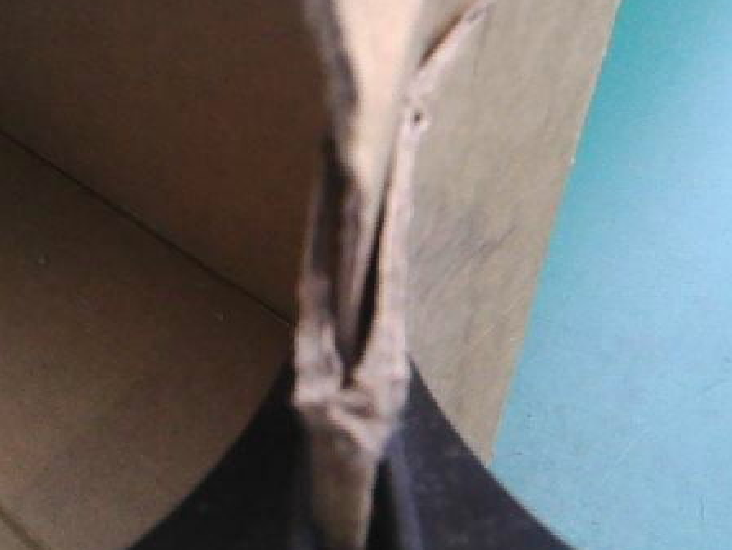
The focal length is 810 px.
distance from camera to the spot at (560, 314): 11.6 inches
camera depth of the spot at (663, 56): 15.1 inches
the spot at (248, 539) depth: 2.9 inches
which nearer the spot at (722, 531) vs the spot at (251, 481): the spot at (251, 481)
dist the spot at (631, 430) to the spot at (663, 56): 7.8 inches
